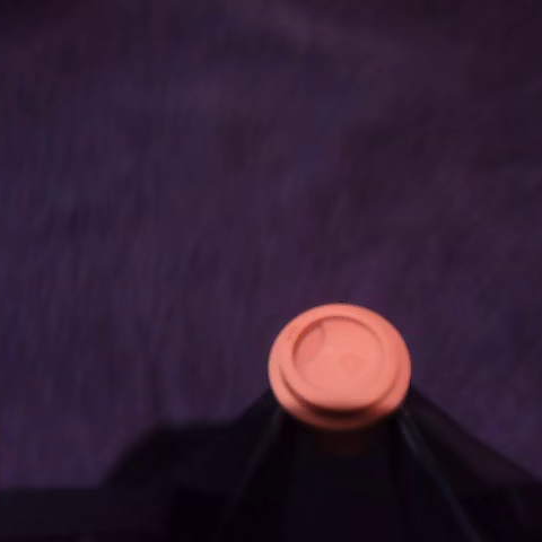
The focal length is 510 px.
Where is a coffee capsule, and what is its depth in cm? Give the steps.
Pixel: (340, 364)
Endpoints: (268, 367), (410, 367)
Span in pixels = 410 - 268 = 142 px
True span ≈ 2.7 cm
Depth = focal length · true span / span in pixels = 510 · 2.7 / 142 = 9.7 cm
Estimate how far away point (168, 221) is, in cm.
18.3
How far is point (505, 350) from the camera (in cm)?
16.8
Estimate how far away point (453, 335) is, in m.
0.170
